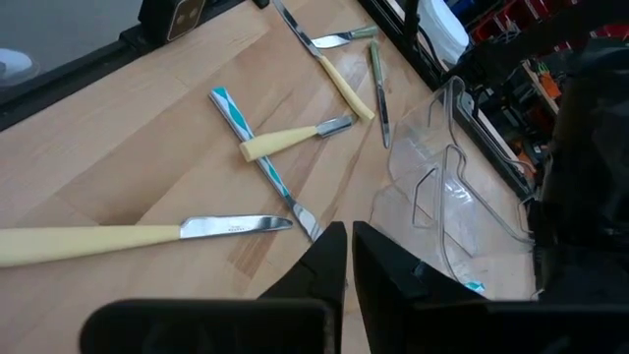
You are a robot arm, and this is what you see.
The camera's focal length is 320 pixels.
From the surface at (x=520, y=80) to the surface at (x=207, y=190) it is 127.6in.
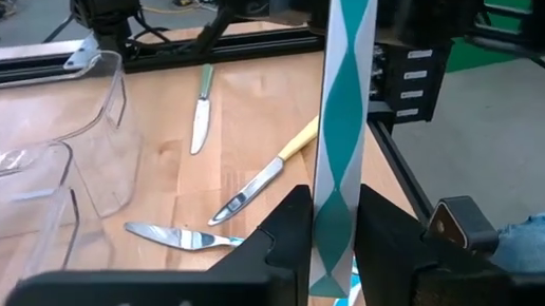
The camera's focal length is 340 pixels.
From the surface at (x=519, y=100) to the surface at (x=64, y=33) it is 148.2in.
